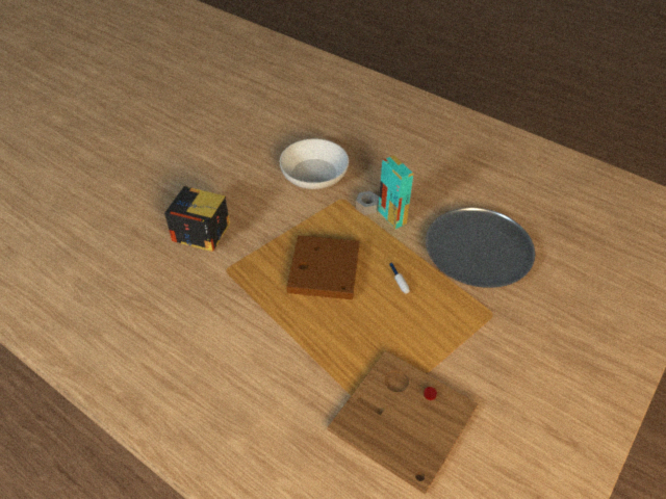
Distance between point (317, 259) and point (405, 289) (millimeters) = 153
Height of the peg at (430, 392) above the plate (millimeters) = 7
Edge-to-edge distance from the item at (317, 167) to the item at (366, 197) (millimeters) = 47
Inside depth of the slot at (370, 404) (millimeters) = 5
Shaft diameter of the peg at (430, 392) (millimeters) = 18
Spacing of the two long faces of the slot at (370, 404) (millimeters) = 12
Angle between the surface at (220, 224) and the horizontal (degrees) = 90
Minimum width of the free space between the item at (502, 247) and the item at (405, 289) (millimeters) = 59
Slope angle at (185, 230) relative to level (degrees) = 90
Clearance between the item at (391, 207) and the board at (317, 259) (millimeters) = 80
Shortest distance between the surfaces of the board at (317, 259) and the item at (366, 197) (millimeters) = 80
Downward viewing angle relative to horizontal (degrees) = 48
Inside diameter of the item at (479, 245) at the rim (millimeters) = 183
